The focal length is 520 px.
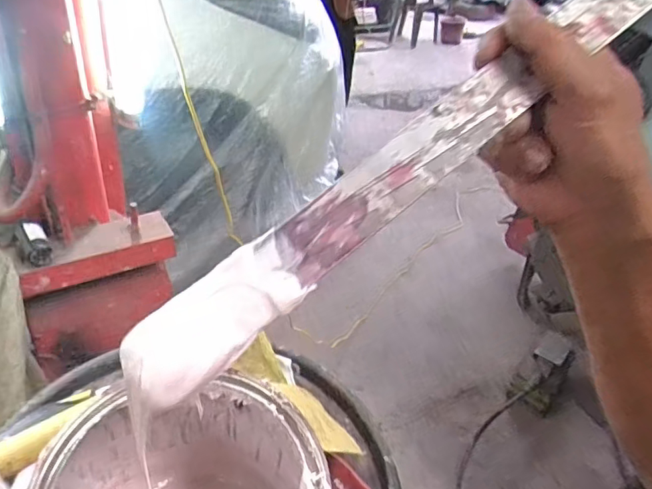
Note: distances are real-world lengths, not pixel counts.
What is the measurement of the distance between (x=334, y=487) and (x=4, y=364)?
435mm

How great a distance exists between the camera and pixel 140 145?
1414 mm

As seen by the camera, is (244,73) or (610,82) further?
(244,73)

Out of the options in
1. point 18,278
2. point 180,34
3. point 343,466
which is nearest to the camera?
point 343,466

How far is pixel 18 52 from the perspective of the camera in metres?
0.588

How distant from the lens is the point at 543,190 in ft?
0.955

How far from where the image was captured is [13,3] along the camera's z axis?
0.557 meters

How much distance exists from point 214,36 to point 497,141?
1351 millimetres

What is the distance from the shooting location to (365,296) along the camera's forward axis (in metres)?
2.102

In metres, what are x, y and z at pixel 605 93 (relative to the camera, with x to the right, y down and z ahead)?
(0.128, -0.069, 0.244)

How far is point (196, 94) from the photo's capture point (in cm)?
144.6

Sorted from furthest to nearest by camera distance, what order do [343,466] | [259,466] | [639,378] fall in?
[343,466], [259,466], [639,378]

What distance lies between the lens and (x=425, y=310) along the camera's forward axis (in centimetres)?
203.1

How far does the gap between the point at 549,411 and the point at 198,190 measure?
50.38 inches

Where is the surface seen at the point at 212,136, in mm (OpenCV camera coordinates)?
(-323, -304, 1463)

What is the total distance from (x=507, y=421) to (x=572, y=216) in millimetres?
1572

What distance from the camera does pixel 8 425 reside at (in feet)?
1.682

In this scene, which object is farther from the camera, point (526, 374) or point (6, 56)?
point (526, 374)

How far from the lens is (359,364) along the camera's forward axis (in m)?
1.934

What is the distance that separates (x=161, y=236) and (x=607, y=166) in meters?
0.620

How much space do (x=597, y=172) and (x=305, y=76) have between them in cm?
149.4

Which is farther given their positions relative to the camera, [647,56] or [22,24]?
[647,56]

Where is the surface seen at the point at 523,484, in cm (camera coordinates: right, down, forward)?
(57.1, 69.8, 155.6)
